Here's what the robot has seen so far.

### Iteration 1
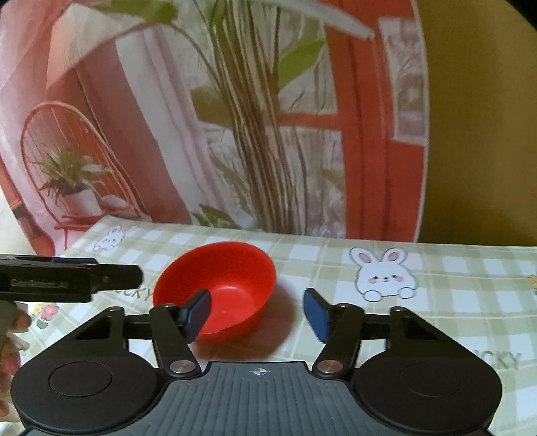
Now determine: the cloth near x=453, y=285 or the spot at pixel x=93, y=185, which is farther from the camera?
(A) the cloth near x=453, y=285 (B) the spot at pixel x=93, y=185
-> (B) the spot at pixel x=93, y=185
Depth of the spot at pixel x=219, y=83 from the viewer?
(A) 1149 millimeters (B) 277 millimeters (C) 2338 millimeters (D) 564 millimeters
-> (B) 277 millimeters
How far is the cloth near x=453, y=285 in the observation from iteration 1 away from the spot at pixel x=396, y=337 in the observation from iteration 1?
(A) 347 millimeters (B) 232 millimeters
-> (B) 232 millimeters

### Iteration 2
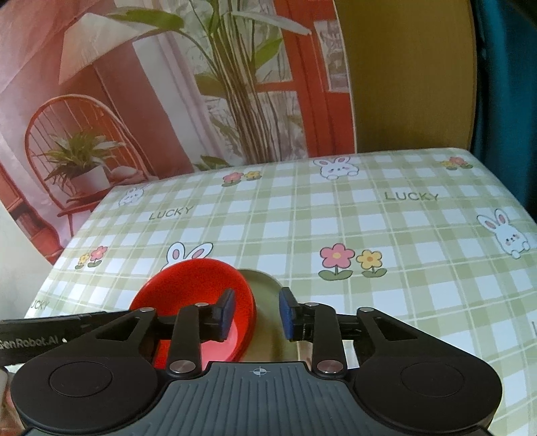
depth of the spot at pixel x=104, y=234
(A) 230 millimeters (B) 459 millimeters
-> (B) 459 millimeters
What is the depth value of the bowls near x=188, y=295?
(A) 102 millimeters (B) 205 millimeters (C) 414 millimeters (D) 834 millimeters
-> (B) 205 millimeters
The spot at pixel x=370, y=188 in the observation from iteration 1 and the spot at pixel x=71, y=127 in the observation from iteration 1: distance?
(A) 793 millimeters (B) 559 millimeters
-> (B) 559 millimeters
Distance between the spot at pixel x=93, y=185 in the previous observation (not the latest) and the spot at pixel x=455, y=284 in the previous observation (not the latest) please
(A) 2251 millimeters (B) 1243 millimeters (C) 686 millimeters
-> (C) 686 millimeters
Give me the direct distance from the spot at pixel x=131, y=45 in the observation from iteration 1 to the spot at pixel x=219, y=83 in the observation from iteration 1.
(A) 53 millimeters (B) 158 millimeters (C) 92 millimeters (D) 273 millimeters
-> (B) 158 millimeters
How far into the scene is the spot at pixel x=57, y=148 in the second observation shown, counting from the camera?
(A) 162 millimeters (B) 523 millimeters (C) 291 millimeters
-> (B) 523 millimeters
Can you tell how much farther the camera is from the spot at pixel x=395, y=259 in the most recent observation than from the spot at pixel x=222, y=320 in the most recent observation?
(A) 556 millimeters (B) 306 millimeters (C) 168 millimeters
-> (C) 168 millimeters
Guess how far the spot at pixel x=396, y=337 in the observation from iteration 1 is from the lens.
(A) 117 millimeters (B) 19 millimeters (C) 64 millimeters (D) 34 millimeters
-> (C) 64 millimeters
